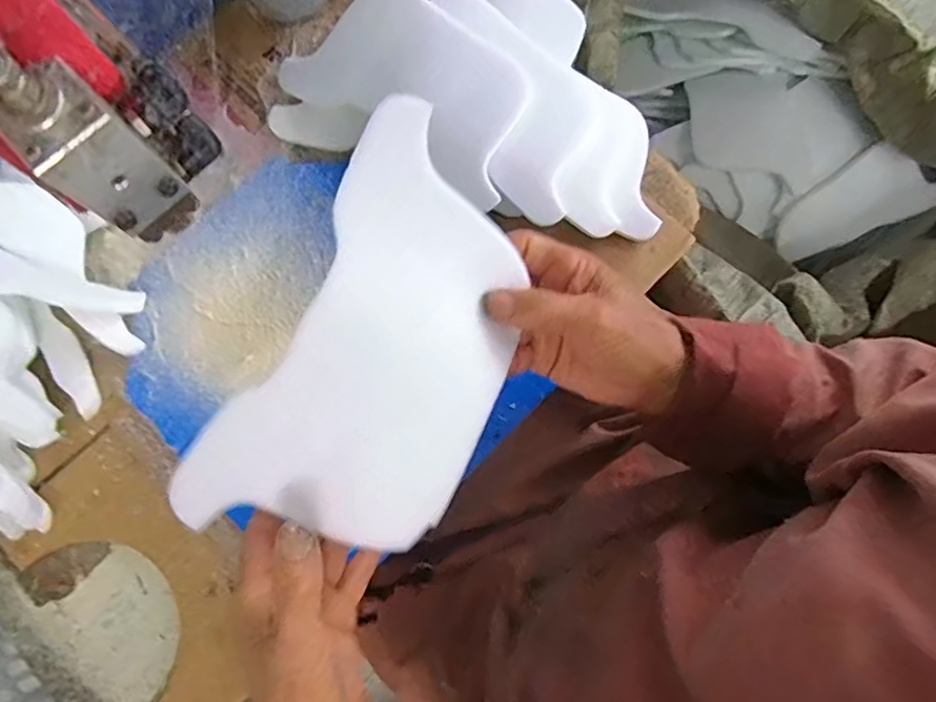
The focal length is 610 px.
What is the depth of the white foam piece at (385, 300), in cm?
32.8
